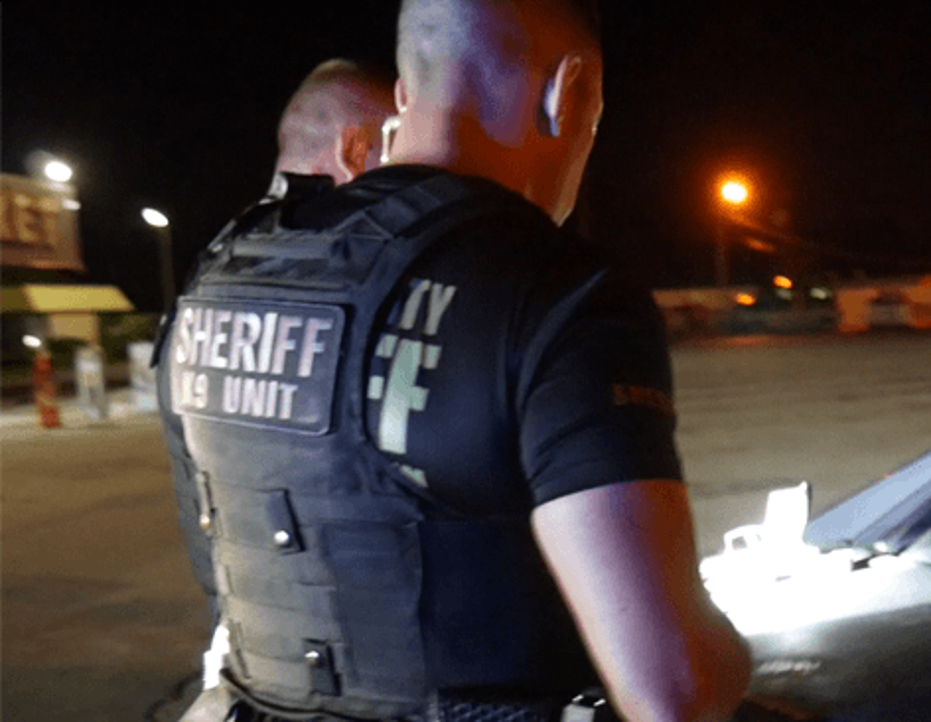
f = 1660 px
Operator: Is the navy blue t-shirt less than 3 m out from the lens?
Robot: Yes
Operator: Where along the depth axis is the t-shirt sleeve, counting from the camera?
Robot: Approx. 1.63 m
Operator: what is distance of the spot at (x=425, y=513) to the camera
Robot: Approx. 1.73 m
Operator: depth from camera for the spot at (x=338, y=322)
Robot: Approx. 1.77 m
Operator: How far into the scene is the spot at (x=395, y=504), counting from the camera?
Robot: Approx. 1.74 m
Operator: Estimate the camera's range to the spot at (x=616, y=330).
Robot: Approx. 1.67 m
